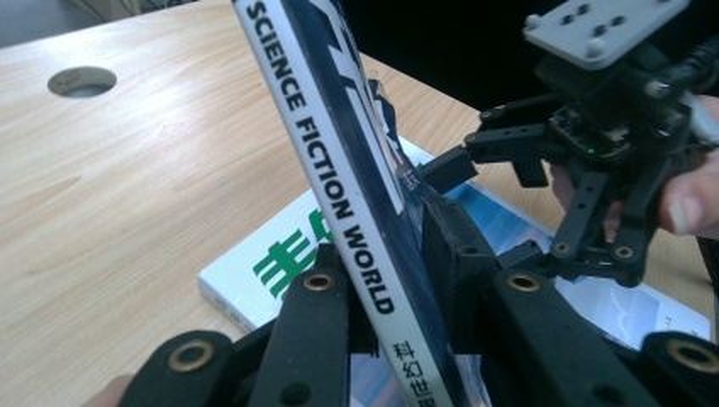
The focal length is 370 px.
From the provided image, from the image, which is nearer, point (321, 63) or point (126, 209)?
point (321, 63)

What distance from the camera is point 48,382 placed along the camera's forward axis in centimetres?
17.1

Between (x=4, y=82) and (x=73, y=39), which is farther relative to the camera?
(x=73, y=39)

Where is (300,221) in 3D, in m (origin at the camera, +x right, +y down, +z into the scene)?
(-0.038, 0.012, 0.237)

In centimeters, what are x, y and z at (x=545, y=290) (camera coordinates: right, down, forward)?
(3.5, 1.6, 6.9)

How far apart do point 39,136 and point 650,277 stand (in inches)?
18.32

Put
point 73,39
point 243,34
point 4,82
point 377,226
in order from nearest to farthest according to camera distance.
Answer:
point 377,226 < point 4,82 < point 73,39 < point 243,34

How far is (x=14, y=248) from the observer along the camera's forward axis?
21.0cm

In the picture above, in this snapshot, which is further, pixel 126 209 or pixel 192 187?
pixel 192 187

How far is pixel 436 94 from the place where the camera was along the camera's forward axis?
1.317ft

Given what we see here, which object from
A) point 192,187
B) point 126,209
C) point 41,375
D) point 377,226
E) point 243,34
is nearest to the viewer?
point 377,226

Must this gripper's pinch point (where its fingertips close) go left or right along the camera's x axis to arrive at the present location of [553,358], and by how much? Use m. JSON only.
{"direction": "right", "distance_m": 0.018}

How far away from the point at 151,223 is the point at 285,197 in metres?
0.088

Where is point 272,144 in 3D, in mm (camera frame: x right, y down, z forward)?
(-73, -48, 304)

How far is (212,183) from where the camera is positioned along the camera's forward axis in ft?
0.874

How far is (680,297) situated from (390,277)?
0.307 meters

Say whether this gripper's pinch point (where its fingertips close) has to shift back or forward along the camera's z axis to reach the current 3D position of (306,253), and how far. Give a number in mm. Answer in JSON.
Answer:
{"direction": "forward", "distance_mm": 108}

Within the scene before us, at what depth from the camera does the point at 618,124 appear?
0.561 ft

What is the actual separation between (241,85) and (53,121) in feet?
0.492

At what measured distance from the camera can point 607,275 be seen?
156 mm

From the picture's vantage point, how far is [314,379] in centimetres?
5.0

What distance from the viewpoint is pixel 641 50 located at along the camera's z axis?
0.152 m

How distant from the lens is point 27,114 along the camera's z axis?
28.0 cm

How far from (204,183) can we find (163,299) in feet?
0.297

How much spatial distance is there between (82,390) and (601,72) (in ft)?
0.914

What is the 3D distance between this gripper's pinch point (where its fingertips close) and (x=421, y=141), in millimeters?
242

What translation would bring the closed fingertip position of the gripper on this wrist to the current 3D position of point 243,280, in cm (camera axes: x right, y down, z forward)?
(-7.4, 3.5, 8.9)
